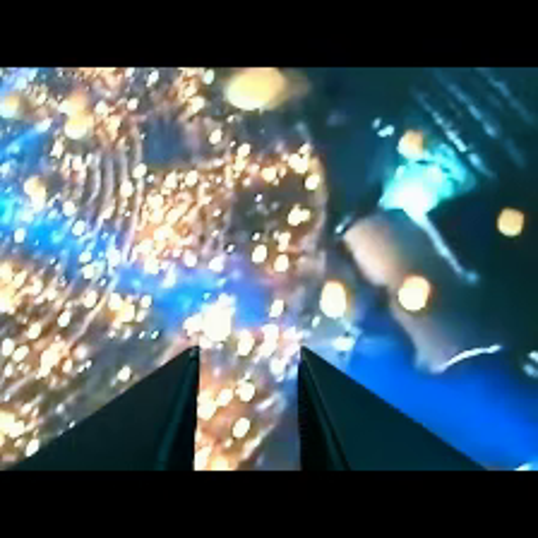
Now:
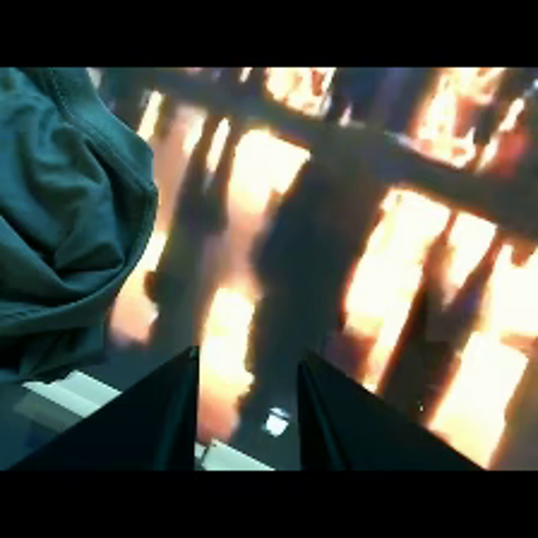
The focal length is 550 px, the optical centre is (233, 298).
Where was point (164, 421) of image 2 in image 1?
on the gripper
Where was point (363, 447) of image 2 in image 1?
on the gripper
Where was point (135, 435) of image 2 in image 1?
on the gripper
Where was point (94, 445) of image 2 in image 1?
on the gripper
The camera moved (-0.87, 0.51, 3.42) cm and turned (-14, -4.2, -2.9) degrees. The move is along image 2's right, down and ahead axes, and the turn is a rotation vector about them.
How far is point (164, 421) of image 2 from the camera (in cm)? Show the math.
In image 1: it moves with the camera, so can't triangulate
Depth by eye ≈ 11.8 cm
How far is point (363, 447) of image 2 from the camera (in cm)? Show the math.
In image 1: it moves with the camera, so can't triangulate
Depth by eye ≈ 10.7 cm
